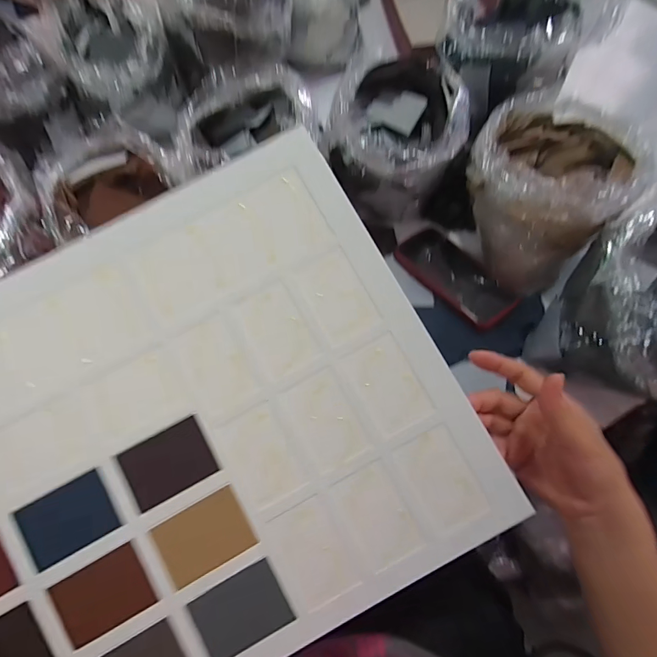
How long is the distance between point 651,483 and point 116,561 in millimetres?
1380

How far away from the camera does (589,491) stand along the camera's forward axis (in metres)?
0.290

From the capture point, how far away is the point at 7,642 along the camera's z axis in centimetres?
28.7

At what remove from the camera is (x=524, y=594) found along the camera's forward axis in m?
0.902

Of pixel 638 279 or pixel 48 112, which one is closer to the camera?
pixel 638 279

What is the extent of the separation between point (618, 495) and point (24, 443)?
1.456 ft

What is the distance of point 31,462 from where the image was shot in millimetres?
301

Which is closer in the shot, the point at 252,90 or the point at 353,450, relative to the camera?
the point at 353,450

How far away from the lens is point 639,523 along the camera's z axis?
0.288m

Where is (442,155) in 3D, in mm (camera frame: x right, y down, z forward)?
(143, -217, 493)

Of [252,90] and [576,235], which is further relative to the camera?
[252,90]

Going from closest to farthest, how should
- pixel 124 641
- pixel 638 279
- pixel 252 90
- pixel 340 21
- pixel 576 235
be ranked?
pixel 124 641
pixel 638 279
pixel 576 235
pixel 252 90
pixel 340 21

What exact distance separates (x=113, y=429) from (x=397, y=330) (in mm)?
233

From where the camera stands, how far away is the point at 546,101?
52.5 cm

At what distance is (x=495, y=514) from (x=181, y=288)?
0.298m

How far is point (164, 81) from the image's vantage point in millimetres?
604

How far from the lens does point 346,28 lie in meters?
0.696

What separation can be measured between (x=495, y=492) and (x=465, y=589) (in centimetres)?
22.7

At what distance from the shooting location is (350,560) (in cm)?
29.4

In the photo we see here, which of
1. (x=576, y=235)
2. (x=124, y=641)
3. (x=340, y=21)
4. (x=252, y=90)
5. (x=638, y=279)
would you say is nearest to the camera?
(x=124, y=641)

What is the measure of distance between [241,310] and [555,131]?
1.538ft

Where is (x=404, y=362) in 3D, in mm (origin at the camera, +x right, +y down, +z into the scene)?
(59, 26, 307)

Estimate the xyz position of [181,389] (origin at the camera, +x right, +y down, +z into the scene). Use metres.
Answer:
(-0.116, 0.049, 0.314)
